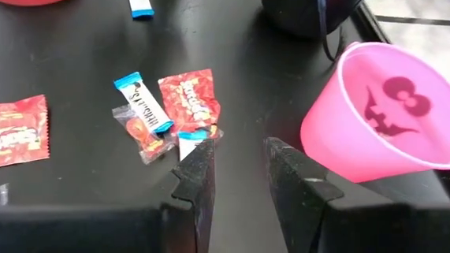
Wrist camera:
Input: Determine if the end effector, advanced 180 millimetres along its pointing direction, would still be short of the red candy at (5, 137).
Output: No
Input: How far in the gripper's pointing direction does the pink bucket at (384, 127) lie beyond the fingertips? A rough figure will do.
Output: Something like 22 centimetres.
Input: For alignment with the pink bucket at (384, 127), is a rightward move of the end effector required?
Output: Yes
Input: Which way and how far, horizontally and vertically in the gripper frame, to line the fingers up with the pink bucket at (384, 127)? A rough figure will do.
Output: It's 22 centimetres to the right and 9 centimetres down.
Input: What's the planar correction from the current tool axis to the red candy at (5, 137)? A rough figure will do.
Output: The in-plane displacement from the gripper axis to the red candy at (5, 137) amounts to 23 centimetres to the left and 7 centimetres down.
